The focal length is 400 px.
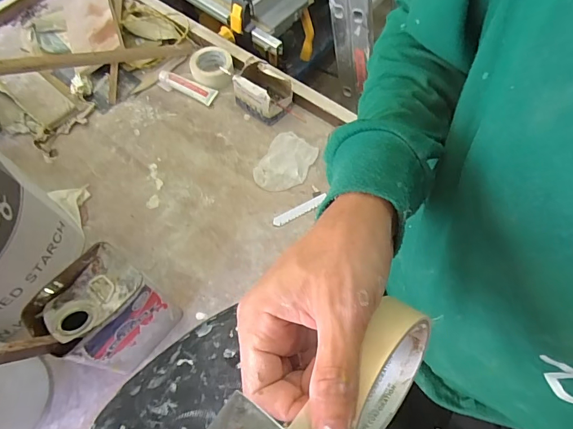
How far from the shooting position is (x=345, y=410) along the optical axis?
0.185 m

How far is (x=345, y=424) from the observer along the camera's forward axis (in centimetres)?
18.4

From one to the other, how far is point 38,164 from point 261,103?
52.2 cm

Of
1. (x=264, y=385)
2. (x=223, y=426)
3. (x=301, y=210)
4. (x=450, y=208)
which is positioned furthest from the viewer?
(x=301, y=210)

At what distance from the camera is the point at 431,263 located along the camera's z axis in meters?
0.347

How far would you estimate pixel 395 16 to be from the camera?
0.341 m

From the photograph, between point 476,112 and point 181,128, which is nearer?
point 476,112

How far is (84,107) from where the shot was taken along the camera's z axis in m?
0.985

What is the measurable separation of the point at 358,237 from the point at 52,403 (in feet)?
2.502

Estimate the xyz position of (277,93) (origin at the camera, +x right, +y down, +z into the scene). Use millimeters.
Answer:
(-22, -306, 1017)

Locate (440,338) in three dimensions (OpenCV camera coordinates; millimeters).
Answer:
(141, 114, 366)

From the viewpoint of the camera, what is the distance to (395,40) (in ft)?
1.063

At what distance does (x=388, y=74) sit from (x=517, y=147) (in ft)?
0.383

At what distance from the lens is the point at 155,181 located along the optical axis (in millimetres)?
925

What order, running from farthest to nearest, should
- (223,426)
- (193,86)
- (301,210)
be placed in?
(193,86)
(301,210)
(223,426)

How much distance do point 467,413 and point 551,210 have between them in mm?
296

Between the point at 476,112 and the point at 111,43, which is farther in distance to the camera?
the point at 111,43

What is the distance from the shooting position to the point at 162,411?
1.334ft

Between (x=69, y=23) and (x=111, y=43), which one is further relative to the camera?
(x=69, y=23)

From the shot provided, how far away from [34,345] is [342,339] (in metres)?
0.494

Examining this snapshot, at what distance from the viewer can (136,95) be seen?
1.023 metres

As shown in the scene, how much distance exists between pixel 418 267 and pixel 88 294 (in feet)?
1.613

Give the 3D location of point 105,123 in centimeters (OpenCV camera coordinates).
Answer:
(-44.2, -22.4, 98.3)
